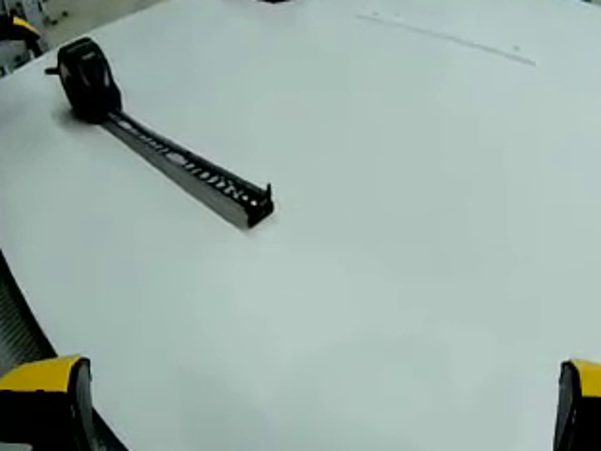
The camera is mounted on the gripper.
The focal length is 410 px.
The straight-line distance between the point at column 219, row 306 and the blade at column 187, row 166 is 13 cm.
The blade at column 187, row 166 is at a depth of 31 cm.
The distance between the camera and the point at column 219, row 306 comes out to 24 cm.
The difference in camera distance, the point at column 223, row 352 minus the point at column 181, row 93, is -21 cm.
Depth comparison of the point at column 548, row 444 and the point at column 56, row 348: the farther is the point at column 56, row 348.
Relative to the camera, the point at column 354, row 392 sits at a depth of 19 cm.
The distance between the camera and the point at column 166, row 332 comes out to 22 cm.
